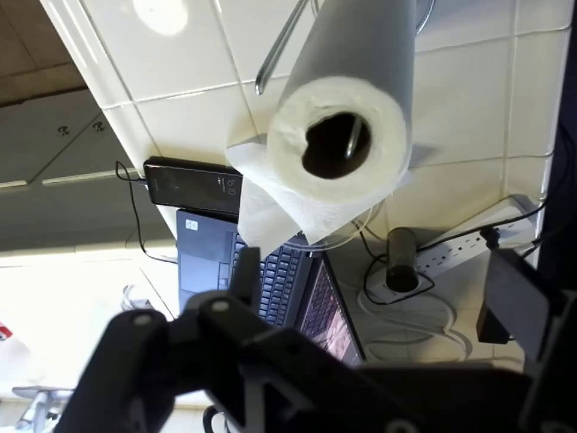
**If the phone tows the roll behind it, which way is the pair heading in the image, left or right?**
left

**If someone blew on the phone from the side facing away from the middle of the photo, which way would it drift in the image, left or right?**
right

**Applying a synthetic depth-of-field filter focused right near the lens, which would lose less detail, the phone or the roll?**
the roll

